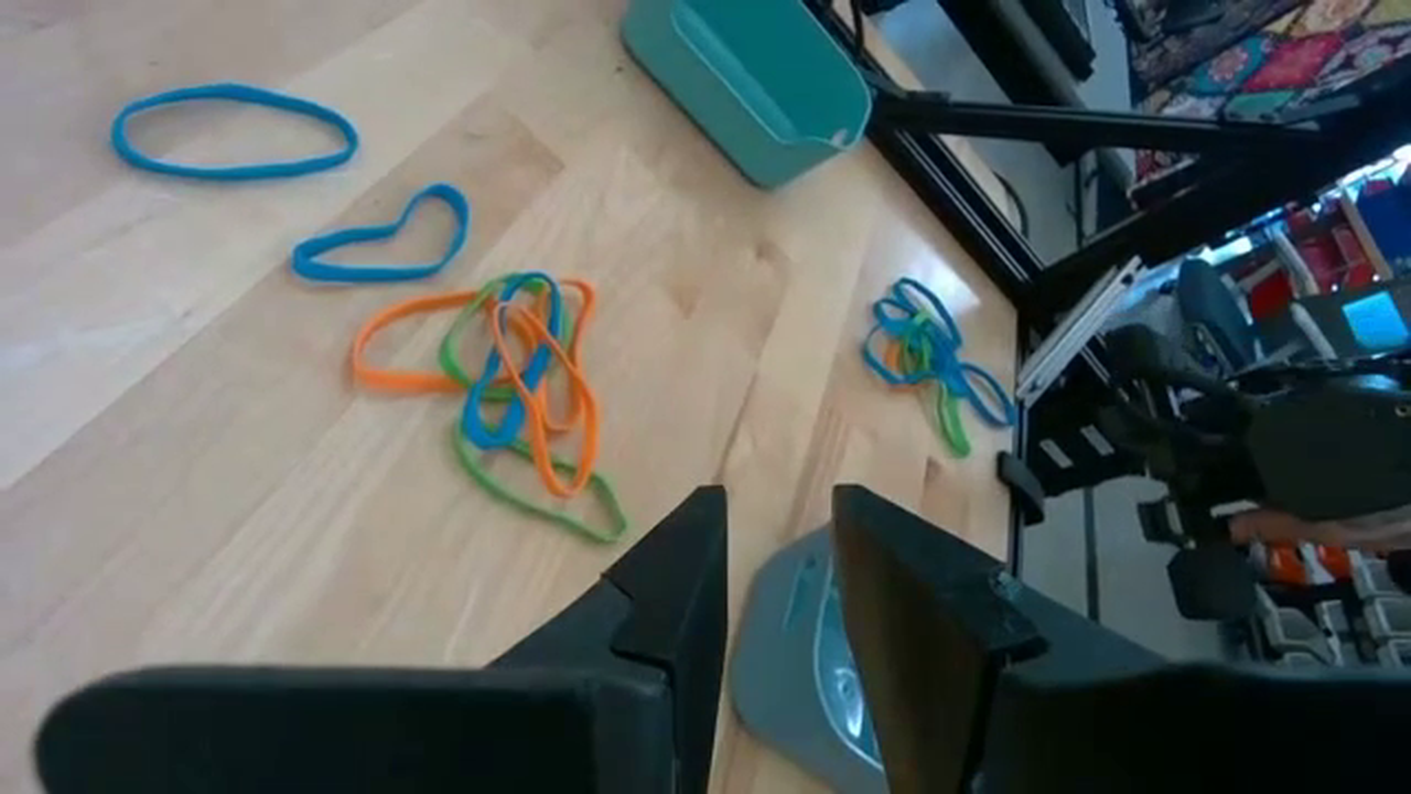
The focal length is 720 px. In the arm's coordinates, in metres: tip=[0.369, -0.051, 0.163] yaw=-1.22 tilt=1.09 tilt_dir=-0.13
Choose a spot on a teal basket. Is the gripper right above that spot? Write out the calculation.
Teal basket: at (746, 62)
Spot straight below the gripper: (388, 683)
Error right in the image ~ 0.129 m
Error up in the image ~ 0.405 m
Image right, in the arm's axes = (cos(yaw), sin(yaw)) = (cos(-1.22), sin(-1.22)) = (0.344, -0.939)
Image up, in the arm's axes = (-sin(yaw), cos(yaw)) = (0.939, 0.344)
Move = error right * image right + error up * image up = 0.129 * (0.344, -0.939) + 0.405 * (0.939, 0.344) = (0.425, 0.018) m
Target = tip + move = (0.369, -0.051) + (0.425, 0.018) = (0.794, -0.033) m
Length of the move = sqrt(0.425**2 + 0.018**2) = 0.425 m
Lined up (within 0.02 m)? 0.425 >= 0.02, so no
